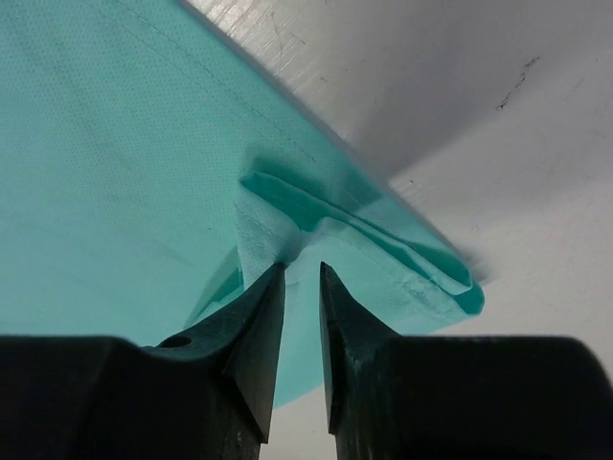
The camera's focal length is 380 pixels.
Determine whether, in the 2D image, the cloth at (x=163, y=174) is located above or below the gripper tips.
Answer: Above
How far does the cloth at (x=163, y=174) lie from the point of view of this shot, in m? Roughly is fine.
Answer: 0.16 metres
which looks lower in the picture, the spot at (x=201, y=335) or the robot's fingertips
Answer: The spot at (x=201, y=335)
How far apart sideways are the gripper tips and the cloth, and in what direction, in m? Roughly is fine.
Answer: Left: 0.06 metres
